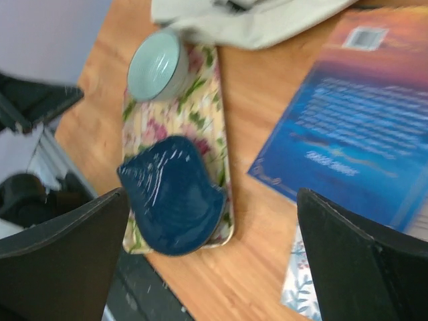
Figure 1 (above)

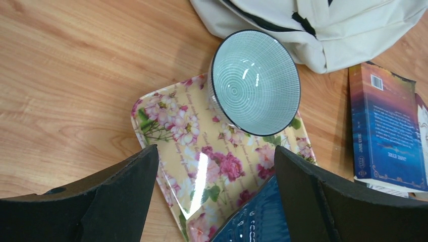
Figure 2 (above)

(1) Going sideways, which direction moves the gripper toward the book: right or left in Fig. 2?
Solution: Right.
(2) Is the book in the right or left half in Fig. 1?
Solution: Right.
